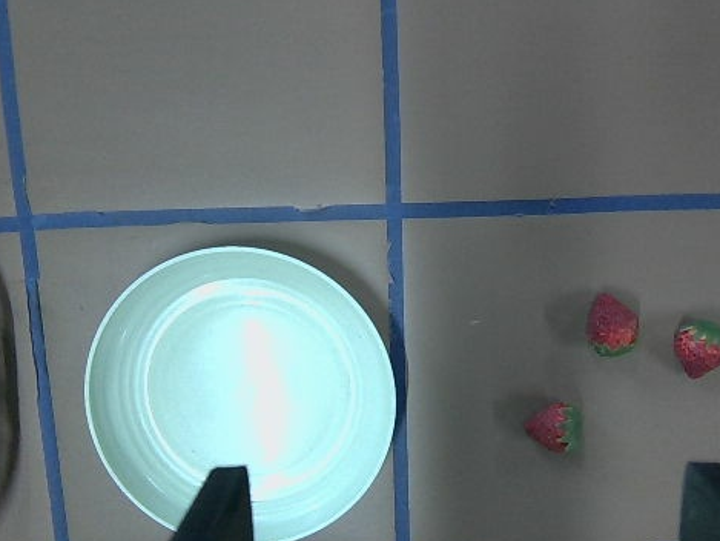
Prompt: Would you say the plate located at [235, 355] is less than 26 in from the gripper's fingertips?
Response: Yes

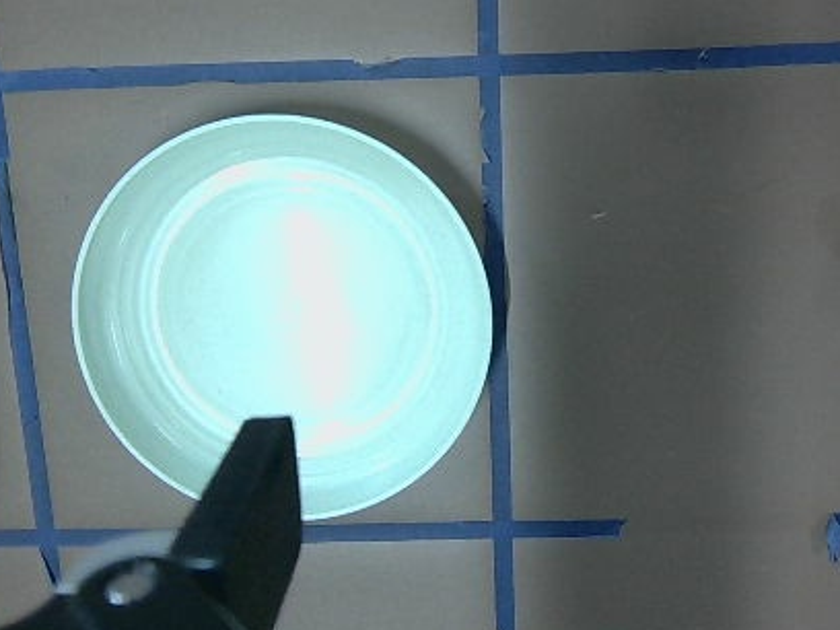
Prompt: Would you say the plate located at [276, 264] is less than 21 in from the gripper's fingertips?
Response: Yes

